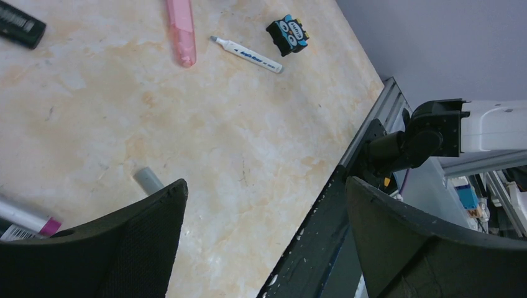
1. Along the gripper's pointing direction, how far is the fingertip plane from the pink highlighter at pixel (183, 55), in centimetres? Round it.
~17 centimetres
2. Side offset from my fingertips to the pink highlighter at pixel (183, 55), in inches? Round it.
left 3 inches
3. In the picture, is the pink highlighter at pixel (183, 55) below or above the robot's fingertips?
above
